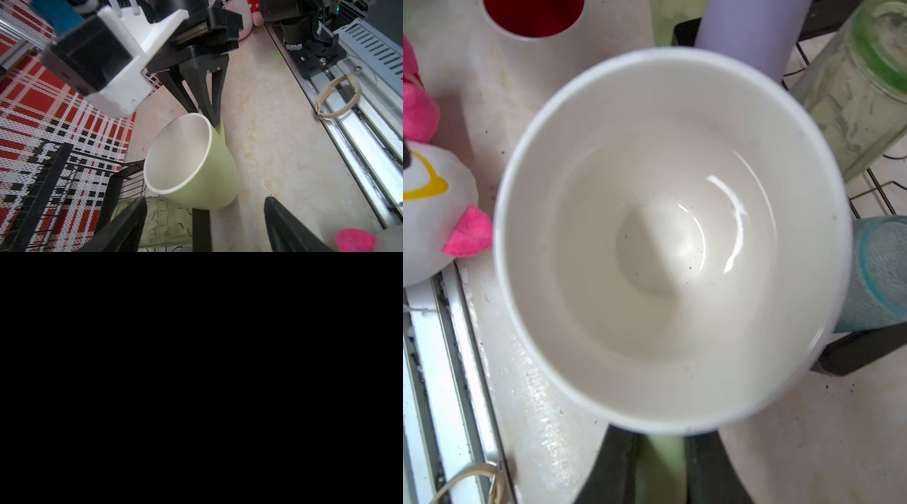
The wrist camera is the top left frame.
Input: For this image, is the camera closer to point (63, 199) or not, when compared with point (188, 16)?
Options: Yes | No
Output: No
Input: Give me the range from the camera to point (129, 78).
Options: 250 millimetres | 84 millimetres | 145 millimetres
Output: 84 millimetres
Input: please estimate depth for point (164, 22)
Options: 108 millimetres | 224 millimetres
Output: 108 millimetres
